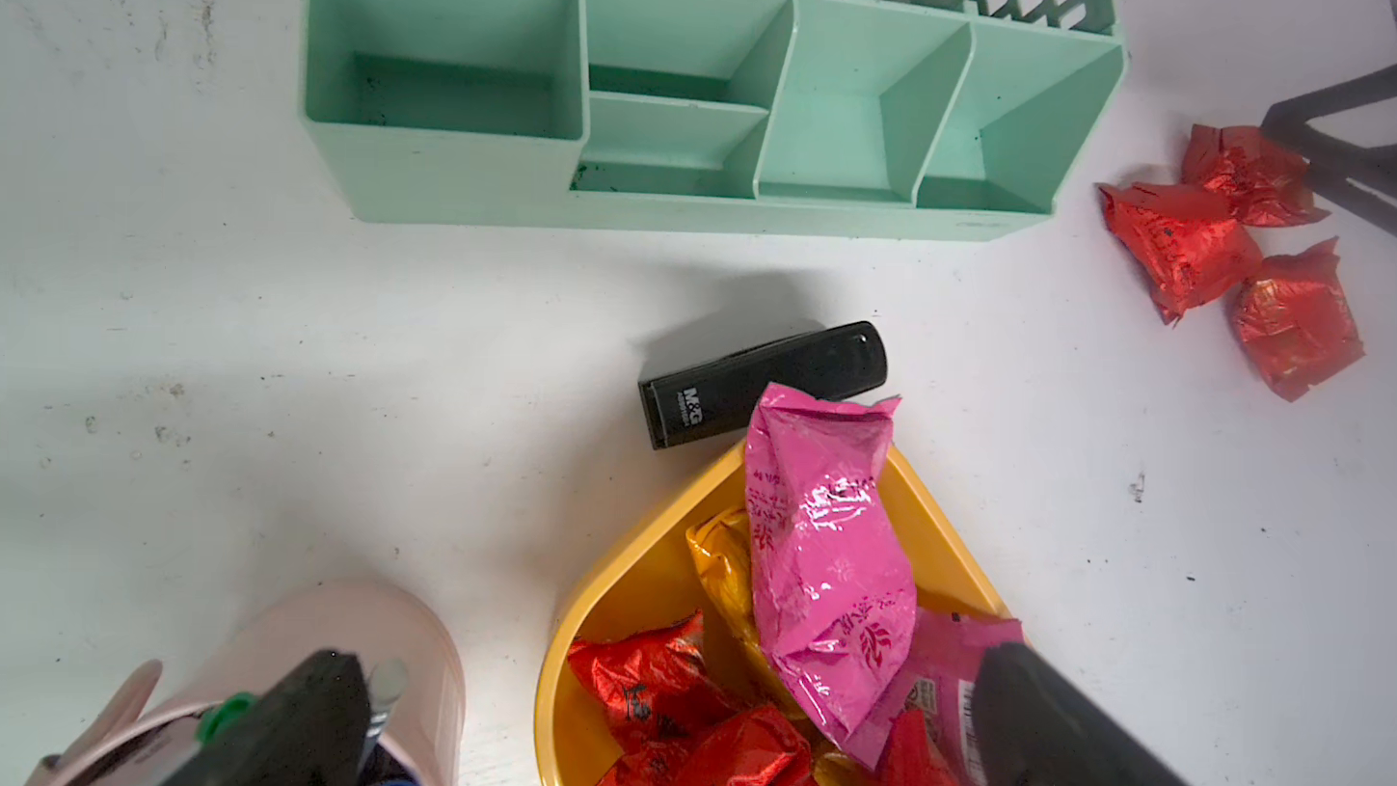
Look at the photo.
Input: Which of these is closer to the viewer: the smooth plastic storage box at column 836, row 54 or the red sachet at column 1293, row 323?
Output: The smooth plastic storage box, it seems.
